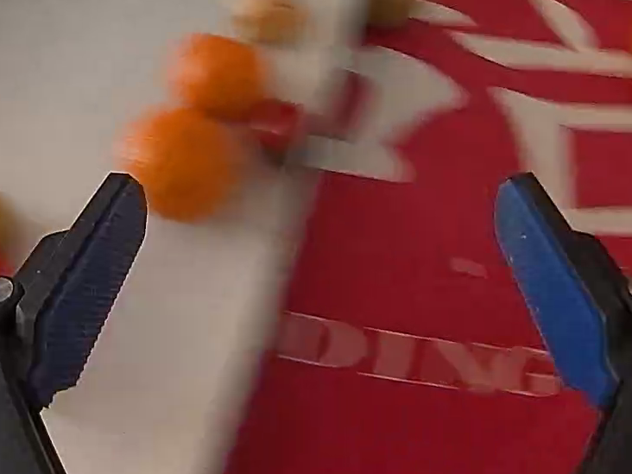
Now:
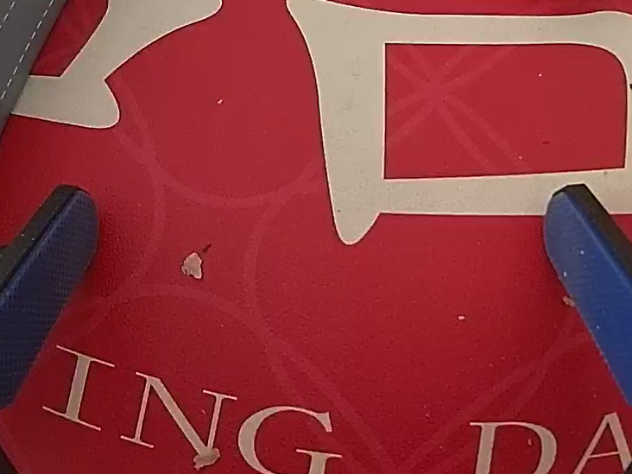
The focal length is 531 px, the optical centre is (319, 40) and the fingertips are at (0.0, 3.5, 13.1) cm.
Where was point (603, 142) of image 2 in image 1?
out of view
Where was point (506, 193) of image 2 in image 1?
out of view
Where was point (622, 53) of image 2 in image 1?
out of view
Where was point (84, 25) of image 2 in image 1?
[360, 102]
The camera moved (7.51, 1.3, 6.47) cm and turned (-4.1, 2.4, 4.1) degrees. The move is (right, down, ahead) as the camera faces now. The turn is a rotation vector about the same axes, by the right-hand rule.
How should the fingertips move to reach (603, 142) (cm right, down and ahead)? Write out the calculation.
In image 1: out of view, so can't triangulate
Depth ≈ 12.0 cm
Right of the camera ≈ 7.3 cm
Down from the camera ≈ 2.6 cm
Offset = (right, down, depth) - fingertips = (7.3, 2.6, 12.0) - (0.0, 3.5, 13.1) = (7.3, -0.9, -1.1) cm
Between the fingers? no
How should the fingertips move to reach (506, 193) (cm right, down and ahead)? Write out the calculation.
In image 1: out of view, so can't triangulate
Depth ≈ 11.4 cm
Right of the camera ≈ 4.3 cm
Down from the camera ≈ 3.5 cm
Offset = (right, down, depth) - fingertips = (4.3, 3.5, 11.4) - (0.0, 3.5, 13.1) = (4.3, 0.0, -1.7) cm
Between the fingers? maybe
